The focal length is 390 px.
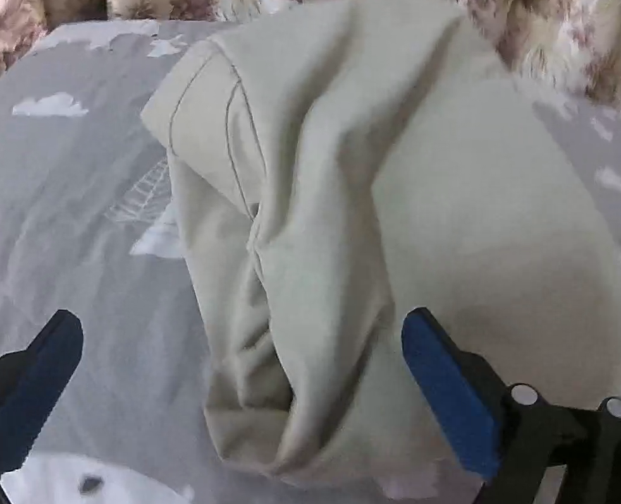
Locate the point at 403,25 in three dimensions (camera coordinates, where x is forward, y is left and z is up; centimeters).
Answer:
(19.6, -6.0, 12.8)

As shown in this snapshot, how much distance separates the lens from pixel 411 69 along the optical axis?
176 millimetres

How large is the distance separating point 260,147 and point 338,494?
153mm

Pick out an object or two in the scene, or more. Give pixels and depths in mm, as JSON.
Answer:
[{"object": "pale beige garment", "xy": [334, 192], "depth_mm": 143}, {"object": "grey printed bedsheet", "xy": [49, 192], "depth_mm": 210}]

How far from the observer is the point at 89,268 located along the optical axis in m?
0.187

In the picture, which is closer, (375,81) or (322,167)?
(322,167)

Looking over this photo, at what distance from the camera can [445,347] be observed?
0.314 feet

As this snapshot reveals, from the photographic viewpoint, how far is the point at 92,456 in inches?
5.25

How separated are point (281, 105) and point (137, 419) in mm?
151

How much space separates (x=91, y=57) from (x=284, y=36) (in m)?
0.271

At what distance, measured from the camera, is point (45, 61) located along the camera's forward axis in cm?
30.9

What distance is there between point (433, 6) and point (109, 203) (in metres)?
0.247

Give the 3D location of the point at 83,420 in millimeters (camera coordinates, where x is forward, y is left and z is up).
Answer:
(142, 96, -79)

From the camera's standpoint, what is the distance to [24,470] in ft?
0.387

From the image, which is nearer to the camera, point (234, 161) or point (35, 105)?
point (234, 161)

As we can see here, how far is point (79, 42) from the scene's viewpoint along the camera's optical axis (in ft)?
1.117

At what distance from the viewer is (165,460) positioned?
142 millimetres
